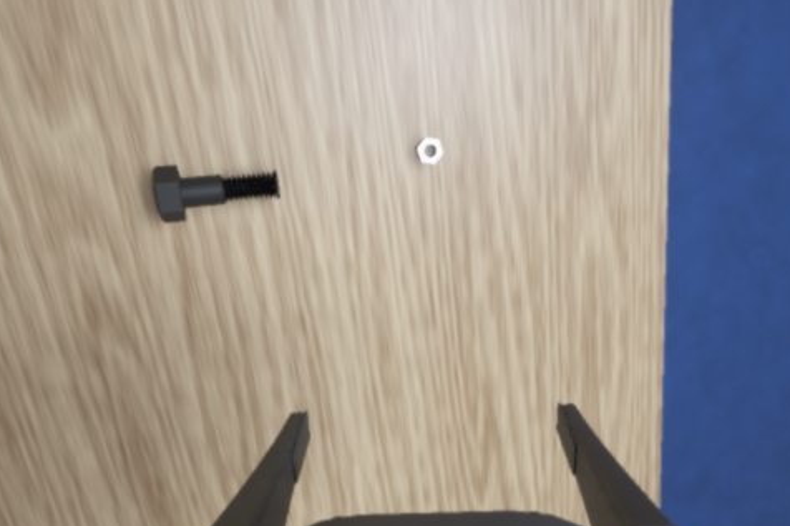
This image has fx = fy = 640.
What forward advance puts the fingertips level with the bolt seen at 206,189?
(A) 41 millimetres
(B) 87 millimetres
(B)
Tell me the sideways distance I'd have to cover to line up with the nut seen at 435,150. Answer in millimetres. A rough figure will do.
right: 3 millimetres
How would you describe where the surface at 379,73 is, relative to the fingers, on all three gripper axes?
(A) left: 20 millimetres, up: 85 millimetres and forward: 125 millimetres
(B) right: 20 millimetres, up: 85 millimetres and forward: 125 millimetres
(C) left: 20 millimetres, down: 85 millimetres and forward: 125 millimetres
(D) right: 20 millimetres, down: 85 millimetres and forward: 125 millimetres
(A)
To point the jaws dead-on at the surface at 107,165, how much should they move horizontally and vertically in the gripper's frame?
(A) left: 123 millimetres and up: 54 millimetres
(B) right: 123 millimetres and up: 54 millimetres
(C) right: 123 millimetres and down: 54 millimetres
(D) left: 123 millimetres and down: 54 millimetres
(A)
